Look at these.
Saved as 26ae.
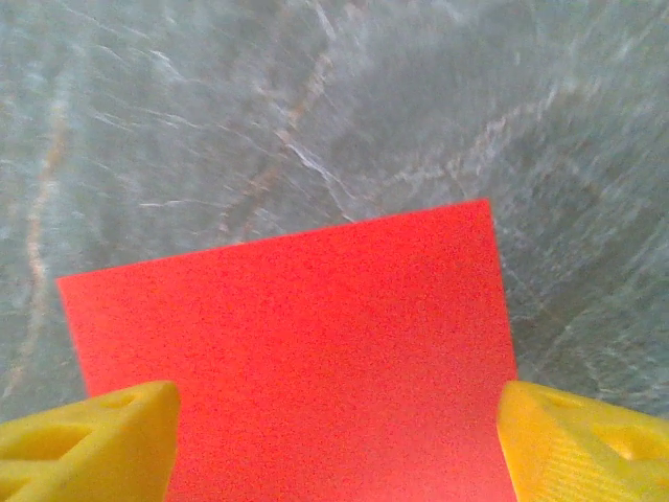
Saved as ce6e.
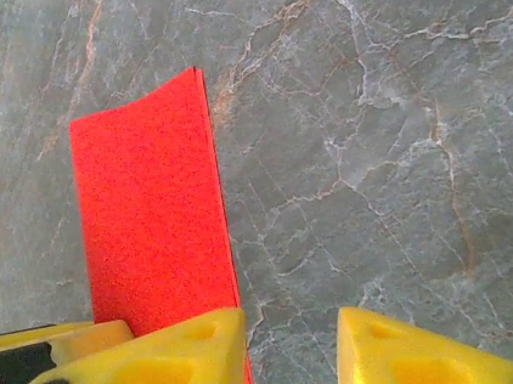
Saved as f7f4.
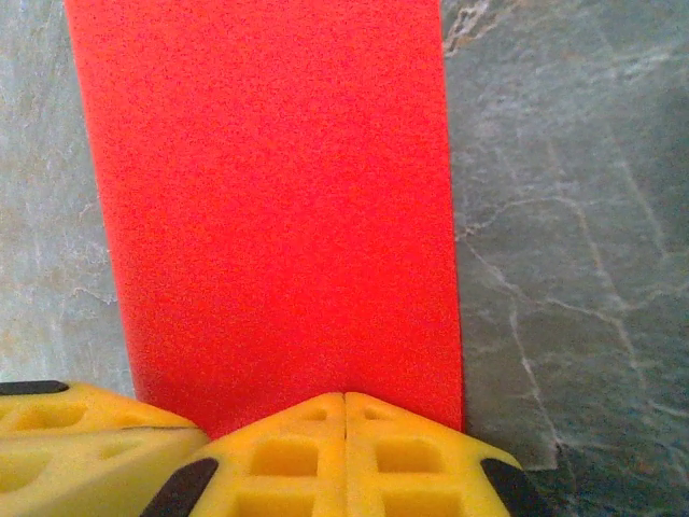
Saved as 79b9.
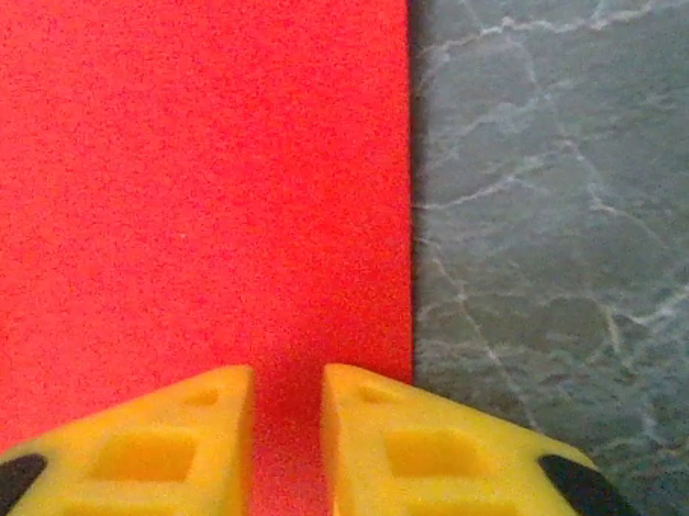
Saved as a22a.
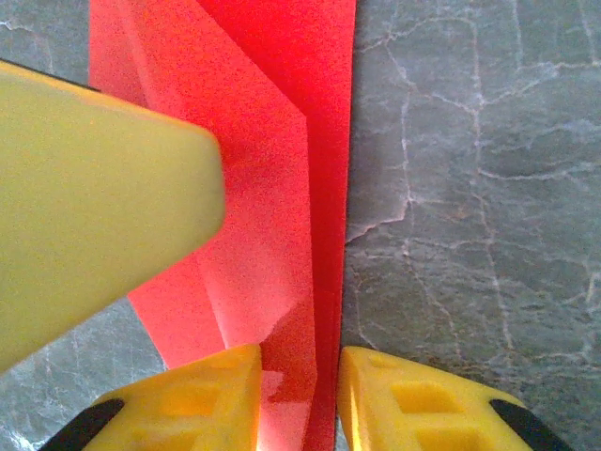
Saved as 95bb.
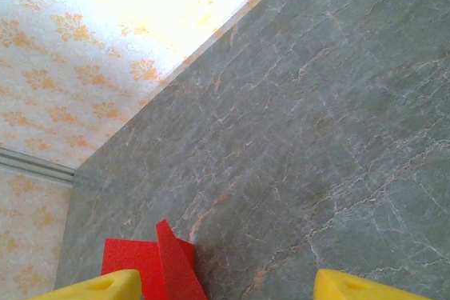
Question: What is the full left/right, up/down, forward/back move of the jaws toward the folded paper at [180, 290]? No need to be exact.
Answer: left: 2 inches, down: 6 inches, forward: 6 inches

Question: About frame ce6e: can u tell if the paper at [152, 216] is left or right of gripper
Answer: left

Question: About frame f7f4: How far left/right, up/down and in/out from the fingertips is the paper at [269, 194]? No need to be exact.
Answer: left: 1 inch, up: 2 inches, forward: 1 inch

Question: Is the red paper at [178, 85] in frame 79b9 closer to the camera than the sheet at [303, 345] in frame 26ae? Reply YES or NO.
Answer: YES

